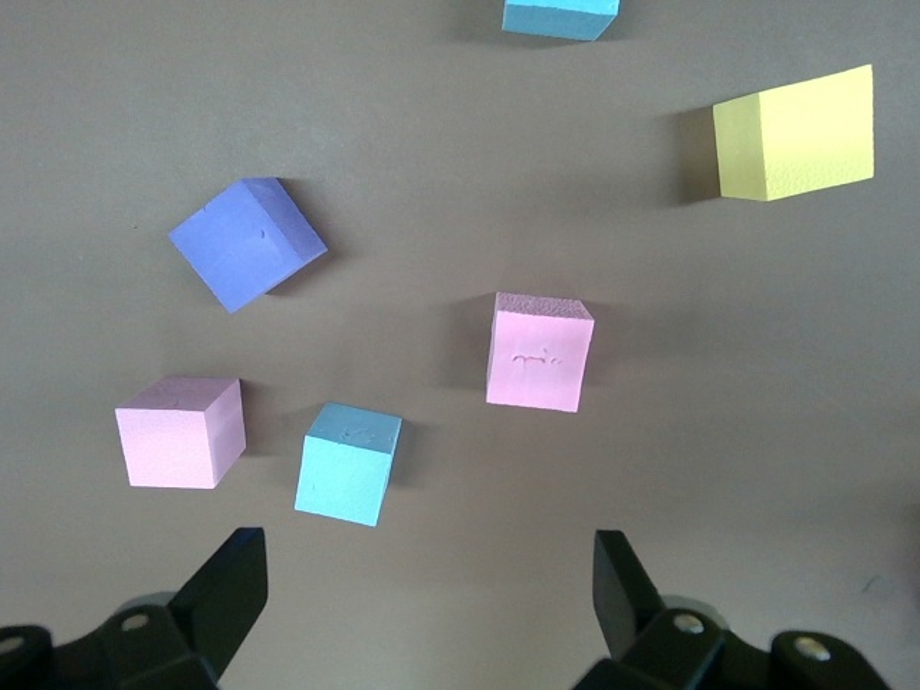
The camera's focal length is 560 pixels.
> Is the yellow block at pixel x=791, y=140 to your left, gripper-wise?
No.
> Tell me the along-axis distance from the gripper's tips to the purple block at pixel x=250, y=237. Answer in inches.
Roughly 7 inches.
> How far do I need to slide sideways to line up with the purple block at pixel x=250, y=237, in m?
0.12 metres left, approximately.
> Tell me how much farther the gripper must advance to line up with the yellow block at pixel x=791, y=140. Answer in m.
0.16 metres from the fingertips.
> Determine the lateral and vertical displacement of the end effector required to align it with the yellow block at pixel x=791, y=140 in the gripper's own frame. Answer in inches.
Go 8 inches right and 7 inches up.
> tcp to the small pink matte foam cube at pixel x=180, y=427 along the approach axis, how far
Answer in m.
Around 0.21 metres forward.
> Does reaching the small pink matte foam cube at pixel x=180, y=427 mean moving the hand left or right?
That's left.
